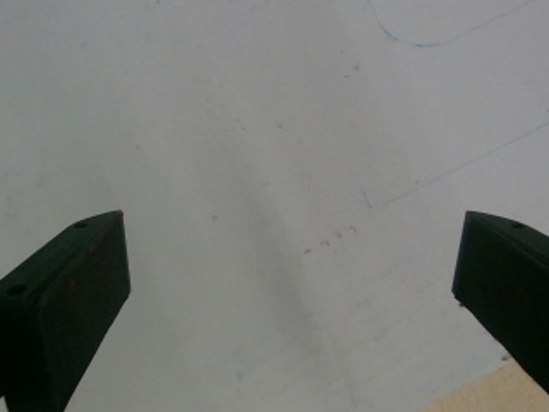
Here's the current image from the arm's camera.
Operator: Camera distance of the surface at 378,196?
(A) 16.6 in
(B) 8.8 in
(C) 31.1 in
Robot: B
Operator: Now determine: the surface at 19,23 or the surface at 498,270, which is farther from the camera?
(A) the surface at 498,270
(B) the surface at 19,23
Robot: B
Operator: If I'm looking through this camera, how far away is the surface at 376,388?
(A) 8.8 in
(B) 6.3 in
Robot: A
